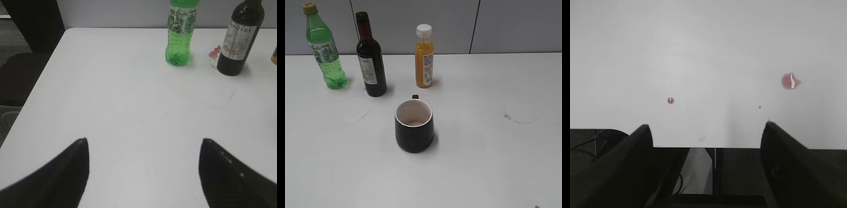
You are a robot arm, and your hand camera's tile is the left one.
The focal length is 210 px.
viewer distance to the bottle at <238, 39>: 42.6 centimeters
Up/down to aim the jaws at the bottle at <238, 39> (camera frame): up
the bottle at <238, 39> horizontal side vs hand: right
